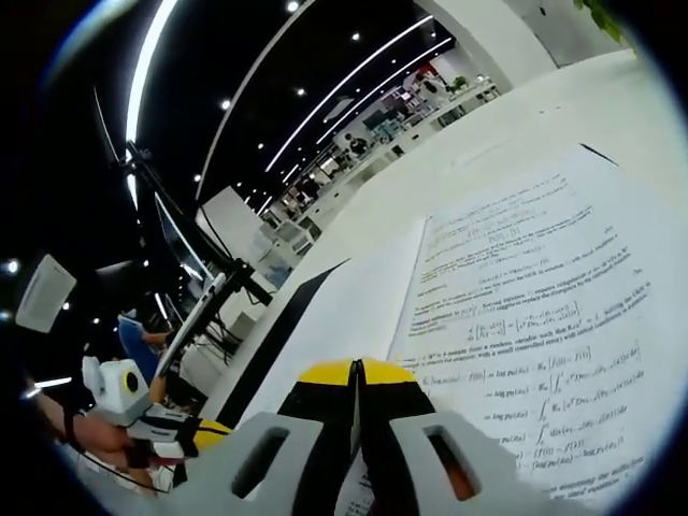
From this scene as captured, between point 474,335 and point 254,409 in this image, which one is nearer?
point 474,335

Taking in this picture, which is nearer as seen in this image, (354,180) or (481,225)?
(481,225)

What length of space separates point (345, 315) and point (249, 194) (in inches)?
224.65

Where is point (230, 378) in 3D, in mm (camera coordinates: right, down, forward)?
(-220, 207, 328)

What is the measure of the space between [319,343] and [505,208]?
20.0cm

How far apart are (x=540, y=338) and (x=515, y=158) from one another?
229 millimetres

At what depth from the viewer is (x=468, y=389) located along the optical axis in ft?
0.248

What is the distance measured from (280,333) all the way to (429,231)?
9.98 inches

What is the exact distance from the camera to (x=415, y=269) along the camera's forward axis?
18.0 cm

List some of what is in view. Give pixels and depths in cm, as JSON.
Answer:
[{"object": "printed page", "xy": [515, 312], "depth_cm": 8.5}]

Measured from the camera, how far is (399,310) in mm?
156

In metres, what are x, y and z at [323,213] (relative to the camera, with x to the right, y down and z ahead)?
(-0.368, -0.622, 2.748)

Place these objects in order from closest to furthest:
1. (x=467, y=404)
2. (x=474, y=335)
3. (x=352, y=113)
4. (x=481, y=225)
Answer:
(x=467, y=404)
(x=474, y=335)
(x=481, y=225)
(x=352, y=113)

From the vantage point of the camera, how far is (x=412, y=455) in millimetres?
43

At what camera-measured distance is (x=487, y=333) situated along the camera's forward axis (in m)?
0.089

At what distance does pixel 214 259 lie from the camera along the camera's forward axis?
510 mm

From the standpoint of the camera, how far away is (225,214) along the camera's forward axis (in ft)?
13.427

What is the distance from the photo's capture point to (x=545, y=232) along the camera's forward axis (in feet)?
0.319
